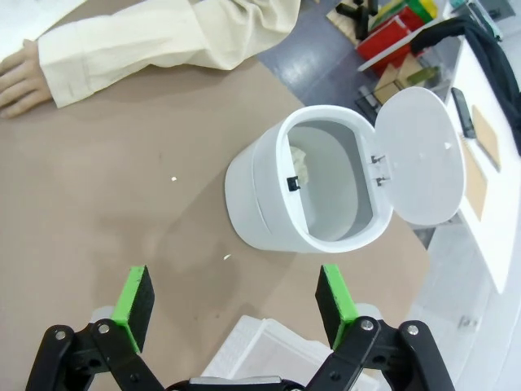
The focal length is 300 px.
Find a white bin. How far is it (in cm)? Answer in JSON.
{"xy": [317, 183], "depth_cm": 36.8}
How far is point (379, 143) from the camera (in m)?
0.278
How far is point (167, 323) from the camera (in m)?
0.300
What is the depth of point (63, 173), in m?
0.271
